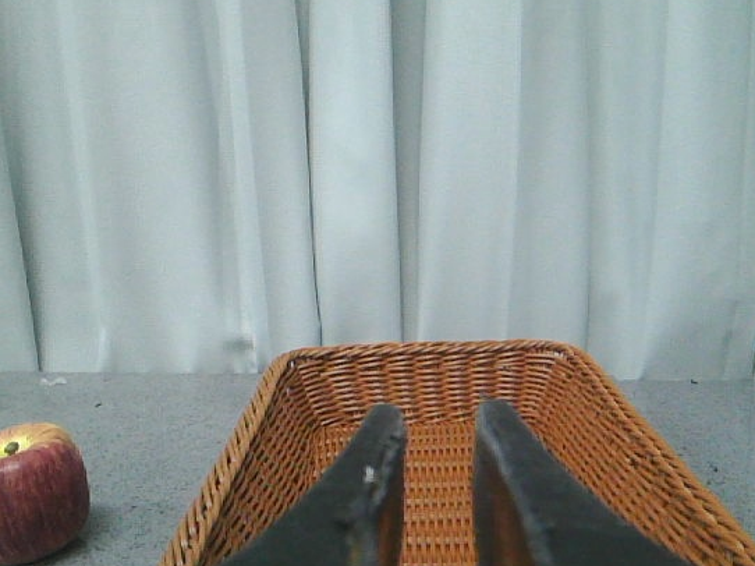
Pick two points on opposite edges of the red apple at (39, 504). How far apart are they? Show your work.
Physical size ≈ 7.5 cm
Edges: (39, 423), (39, 561)
Apparent size = 561 - 423 = 138 px
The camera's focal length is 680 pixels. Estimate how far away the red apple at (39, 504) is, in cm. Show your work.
Depth = focal length · physical size / apparent size = 680 · 7.5 / 138 = 37.0 cm
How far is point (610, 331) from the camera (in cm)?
68.9
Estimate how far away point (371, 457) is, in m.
0.090
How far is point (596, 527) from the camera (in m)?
0.073
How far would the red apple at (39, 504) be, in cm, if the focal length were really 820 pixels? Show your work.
Depth = focal length · physical size / apparent size = 820 · 7.5 / 138 = 44.6 cm
